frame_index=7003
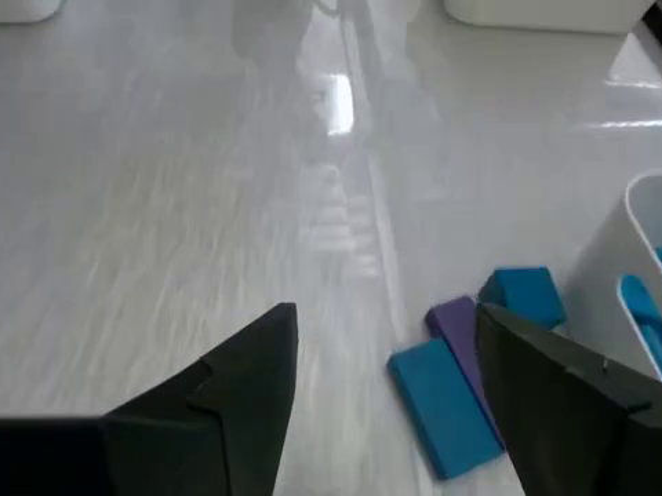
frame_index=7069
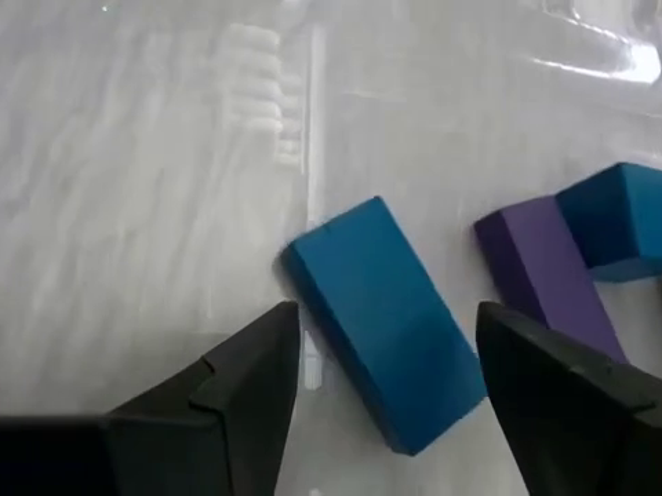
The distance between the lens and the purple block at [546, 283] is 0.132 metres.
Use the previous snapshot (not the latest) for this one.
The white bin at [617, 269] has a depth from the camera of 0.199 metres.
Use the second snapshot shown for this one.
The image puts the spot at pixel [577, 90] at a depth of 0.188 metres.
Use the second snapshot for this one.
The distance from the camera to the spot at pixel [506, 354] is 0.088 metres.
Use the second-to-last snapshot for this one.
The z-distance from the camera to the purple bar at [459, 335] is 0.228 metres.
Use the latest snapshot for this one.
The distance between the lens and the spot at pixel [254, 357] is 0.076 metres.
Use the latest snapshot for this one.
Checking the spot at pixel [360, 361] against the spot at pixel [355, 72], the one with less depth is the spot at pixel [360, 361].
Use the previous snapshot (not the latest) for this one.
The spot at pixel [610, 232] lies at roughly 0.207 metres from the camera.
